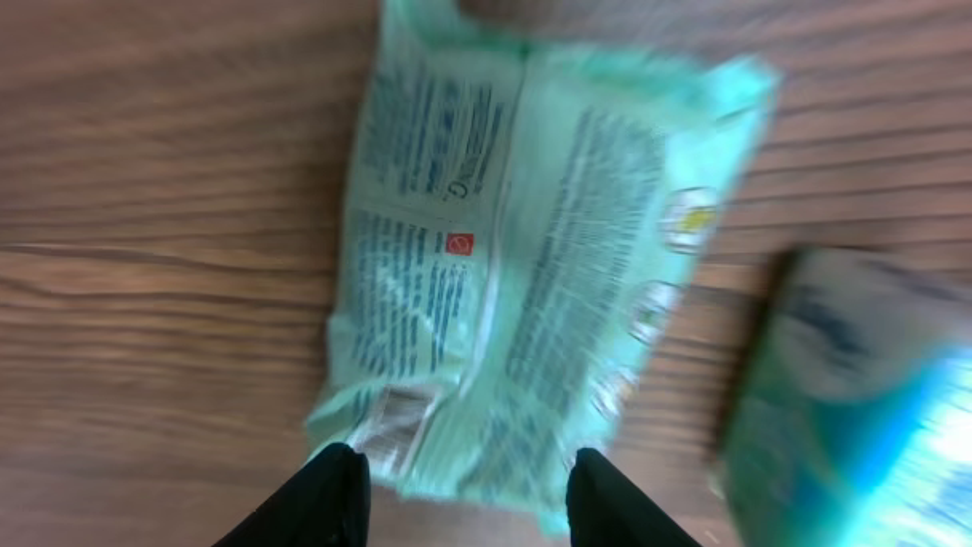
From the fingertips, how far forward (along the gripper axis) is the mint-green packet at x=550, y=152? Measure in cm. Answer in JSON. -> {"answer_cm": 4.5}
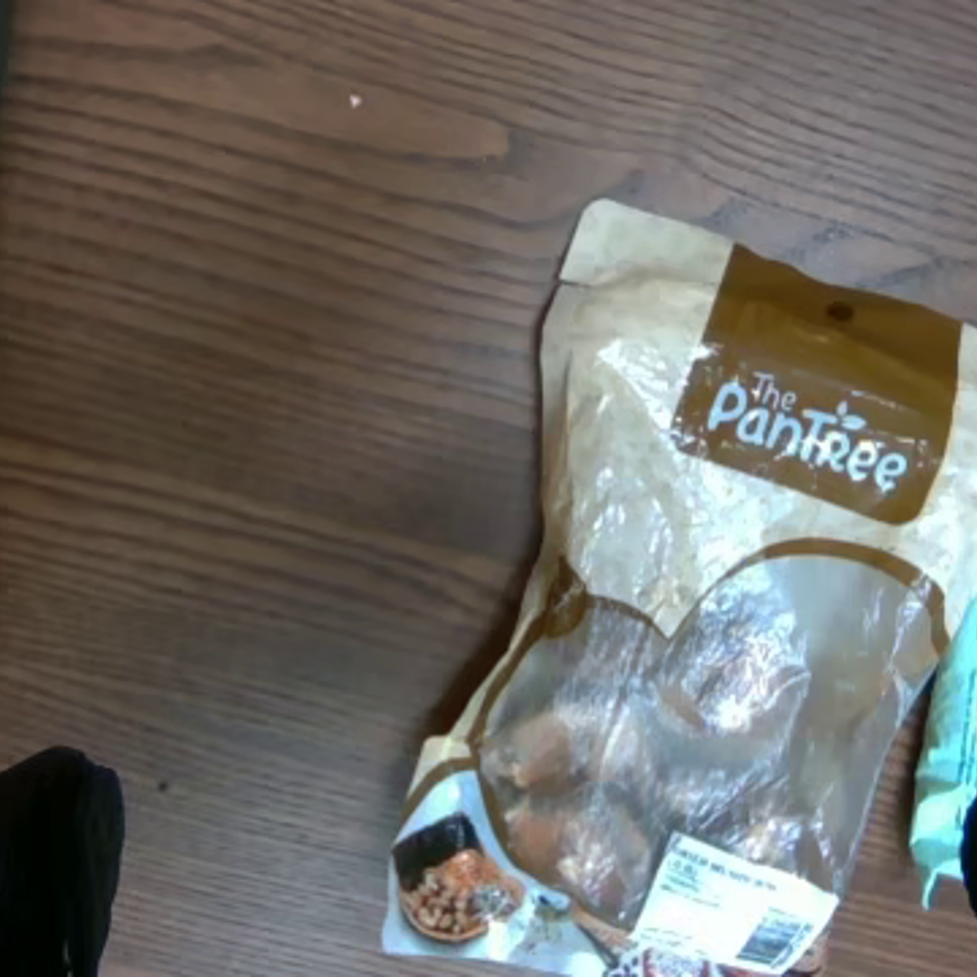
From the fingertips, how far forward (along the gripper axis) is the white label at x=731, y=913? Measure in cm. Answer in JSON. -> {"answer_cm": 10.0}
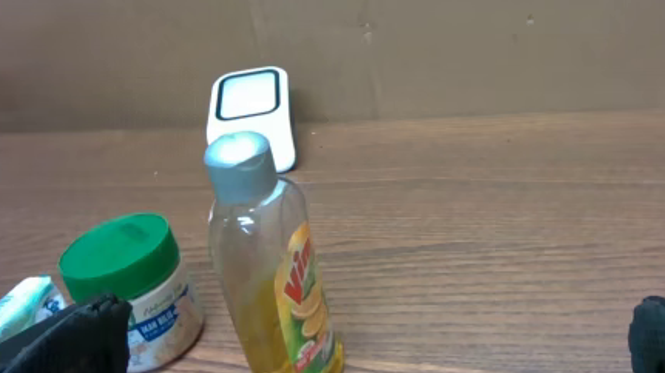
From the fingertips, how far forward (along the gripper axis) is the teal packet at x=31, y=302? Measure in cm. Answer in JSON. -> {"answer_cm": 15.9}
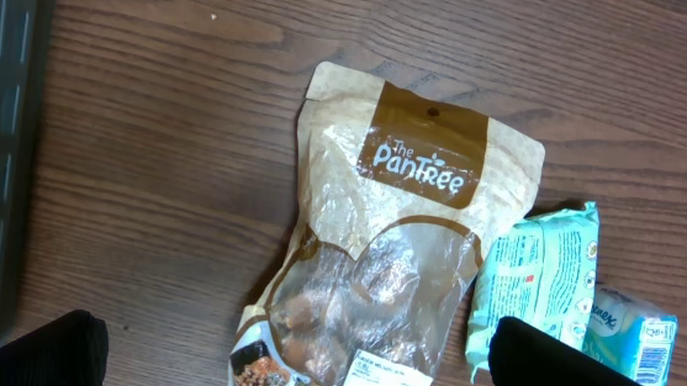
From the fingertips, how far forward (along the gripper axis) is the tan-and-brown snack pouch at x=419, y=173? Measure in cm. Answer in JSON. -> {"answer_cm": 14.3}
